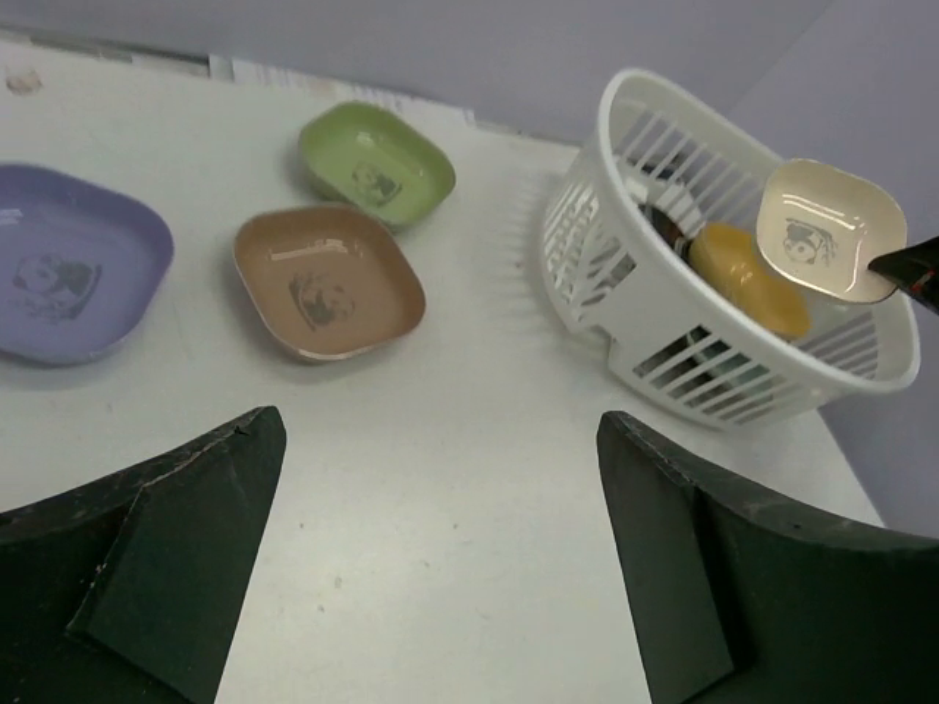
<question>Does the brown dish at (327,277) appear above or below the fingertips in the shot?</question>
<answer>Above.</answer>
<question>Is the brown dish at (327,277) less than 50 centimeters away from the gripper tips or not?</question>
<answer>Yes.</answer>
